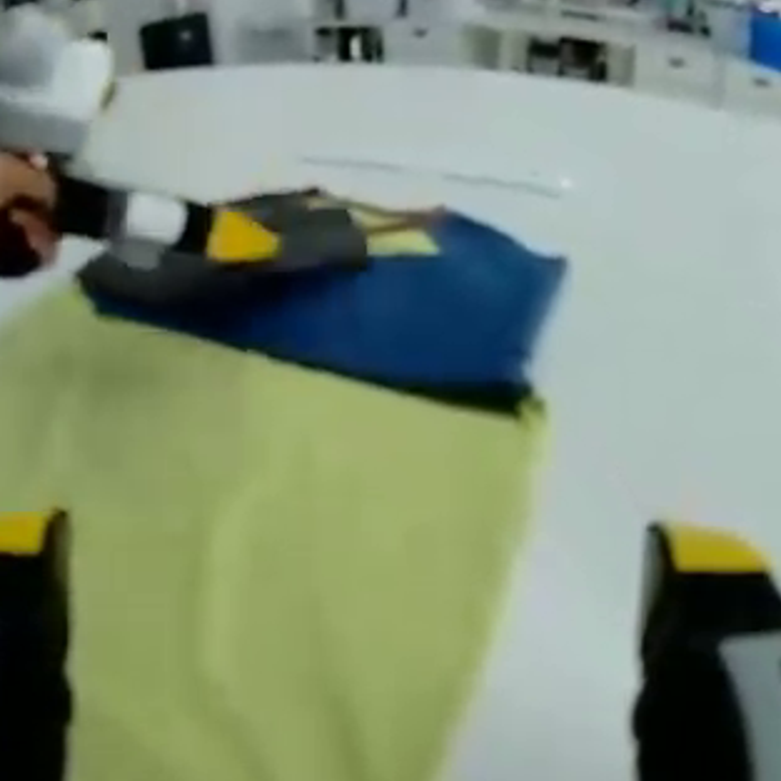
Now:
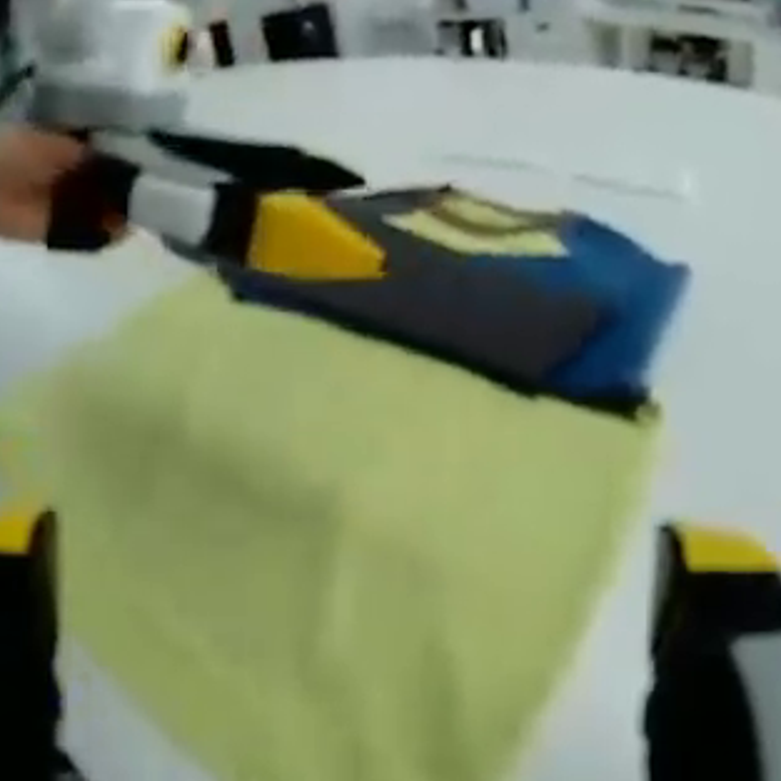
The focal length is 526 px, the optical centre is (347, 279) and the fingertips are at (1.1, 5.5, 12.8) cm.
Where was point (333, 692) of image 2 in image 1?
[232, 718]
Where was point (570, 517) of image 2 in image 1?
[457, 521]
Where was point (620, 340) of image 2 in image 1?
[498, 336]
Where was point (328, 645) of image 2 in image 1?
[220, 667]
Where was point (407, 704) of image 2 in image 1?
[312, 725]
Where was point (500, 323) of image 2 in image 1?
[371, 323]
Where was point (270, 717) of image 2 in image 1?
[171, 748]
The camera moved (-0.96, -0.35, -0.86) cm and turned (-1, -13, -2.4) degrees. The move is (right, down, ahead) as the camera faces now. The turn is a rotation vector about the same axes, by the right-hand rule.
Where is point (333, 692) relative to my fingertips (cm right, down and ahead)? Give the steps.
Same point in image 1: (232, 718)
Lens distortion: too large to triangulate
Depth by eye ≈ 14.6 cm
Right of the camera ≈ -0.5 cm
Down from the camera ≈ 14.8 cm
From the fingertips = (right, down, depth) − fingertips = (-0.5, 14.8, 14.6) − (1.1, 5.5, 12.8) = (-1.6, 9.3, 1.8) cm
Would the fingertips close on that exact spot? no
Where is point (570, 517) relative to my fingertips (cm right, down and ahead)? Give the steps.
Same point in image 1: (457, 521)
Lens distortion: too large to triangulate
Depth by eye ≈ 19.2 cm
Right of the camera ≈ 9.4 cm
Down from the camera ≈ 10.1 cm
From the fingertips = (right, down, depth) − fingertips = (9.4, 10.1, 19.2) − (1.1, 5.5, 12.8) = (8.3, 4.6, 6.4) cm
Would the fingertips close on that exact spot? no
